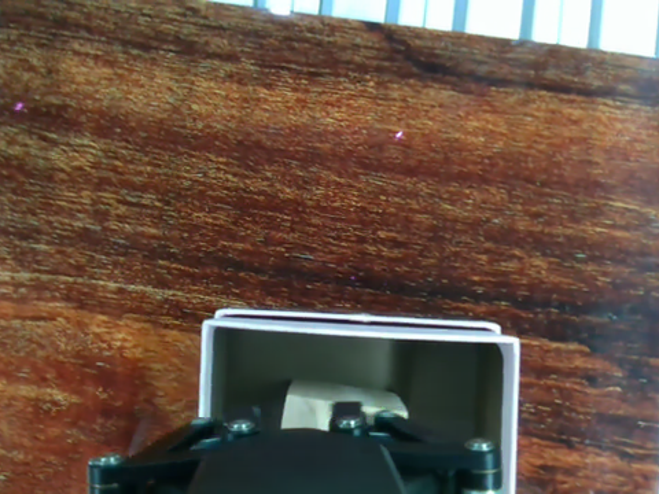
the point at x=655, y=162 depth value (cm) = 37.5
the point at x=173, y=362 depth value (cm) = 36.3
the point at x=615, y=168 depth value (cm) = 37.4
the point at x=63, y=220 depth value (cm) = 36.5
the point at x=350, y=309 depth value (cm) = 36.7
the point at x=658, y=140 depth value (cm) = 37.5
